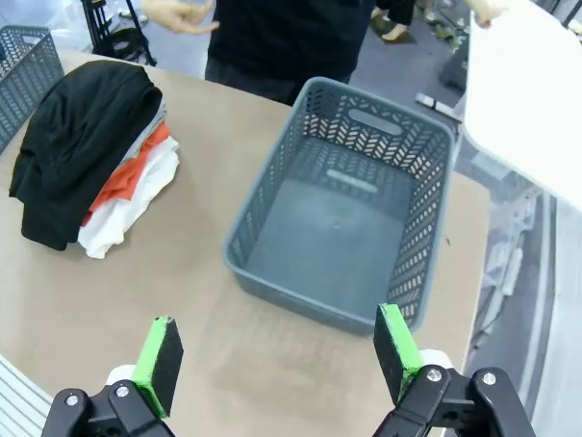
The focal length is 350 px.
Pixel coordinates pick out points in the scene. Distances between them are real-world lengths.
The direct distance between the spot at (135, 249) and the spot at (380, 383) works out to 0.391 m.
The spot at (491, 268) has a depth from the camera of 1.393 m.
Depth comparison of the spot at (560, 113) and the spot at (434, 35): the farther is the spot at (434, 35).
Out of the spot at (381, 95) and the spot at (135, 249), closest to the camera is the spot at (135, 249).
